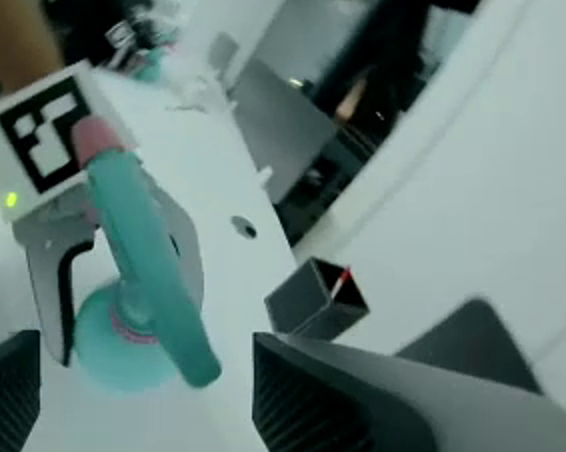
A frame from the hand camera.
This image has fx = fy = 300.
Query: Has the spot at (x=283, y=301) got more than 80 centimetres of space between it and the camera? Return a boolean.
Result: false
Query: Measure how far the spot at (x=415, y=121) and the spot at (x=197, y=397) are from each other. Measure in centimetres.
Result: 70.9 centimetres
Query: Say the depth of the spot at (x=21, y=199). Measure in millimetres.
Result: 116 millimetres
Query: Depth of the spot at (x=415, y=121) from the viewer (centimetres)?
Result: 72.3 centimetres
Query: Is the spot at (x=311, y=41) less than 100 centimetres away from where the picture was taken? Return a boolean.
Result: false
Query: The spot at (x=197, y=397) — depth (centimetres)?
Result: 32.7 centimetres
